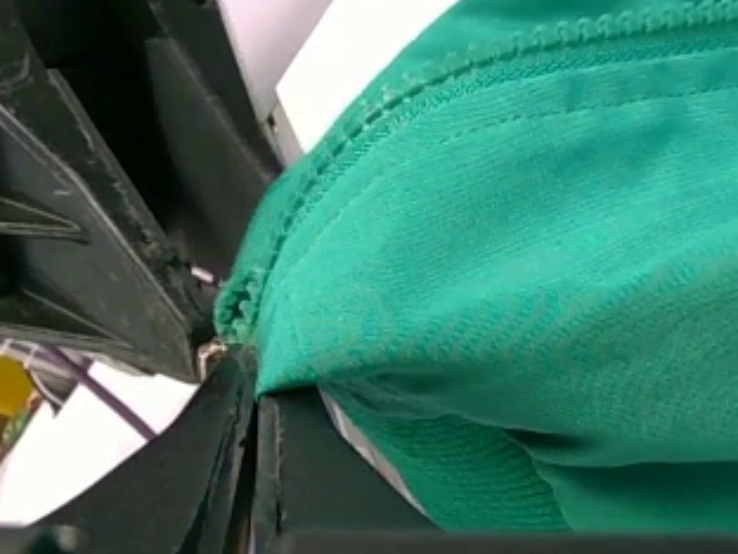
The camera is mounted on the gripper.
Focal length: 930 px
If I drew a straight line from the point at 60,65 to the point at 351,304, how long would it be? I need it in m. 0.113 m
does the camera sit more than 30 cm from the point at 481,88 no
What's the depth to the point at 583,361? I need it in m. 0.115 m
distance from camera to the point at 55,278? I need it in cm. 17.9 cm
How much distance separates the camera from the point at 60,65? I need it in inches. 7.7 in
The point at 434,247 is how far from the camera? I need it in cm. 12.0 cm
